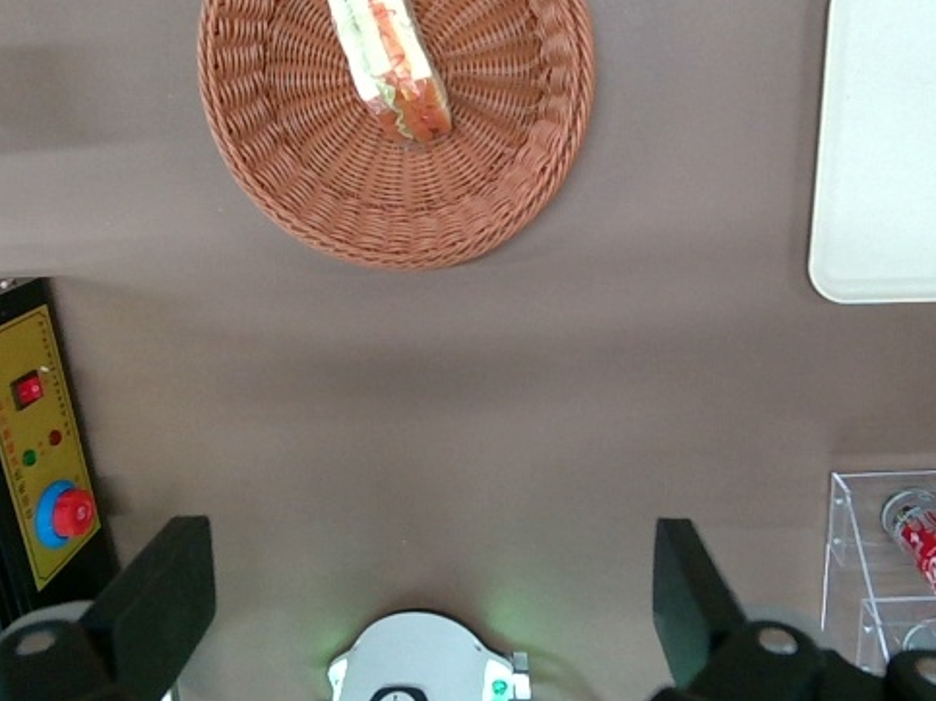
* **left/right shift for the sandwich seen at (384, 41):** 6.0 cm left.
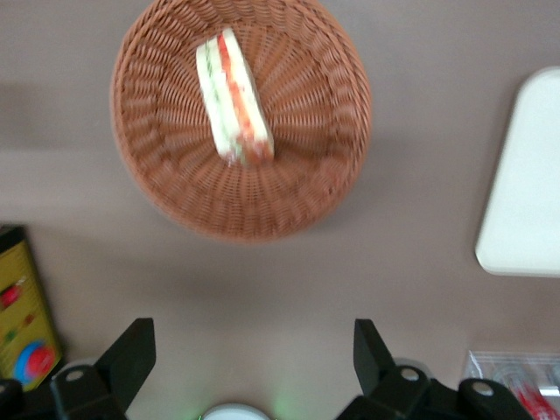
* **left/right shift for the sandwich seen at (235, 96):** 3.3 cm left.
